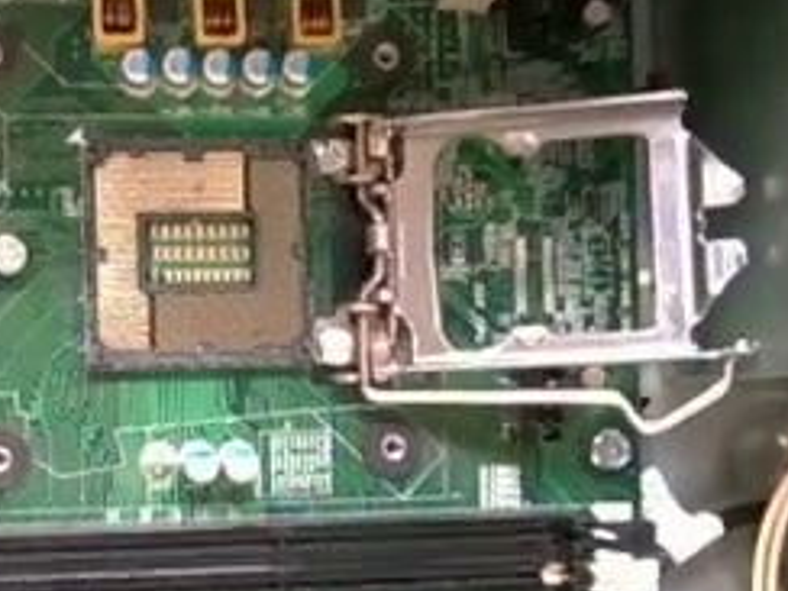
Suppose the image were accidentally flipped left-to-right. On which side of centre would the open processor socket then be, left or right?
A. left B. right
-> B.
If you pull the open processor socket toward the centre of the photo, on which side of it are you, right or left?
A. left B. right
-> B.
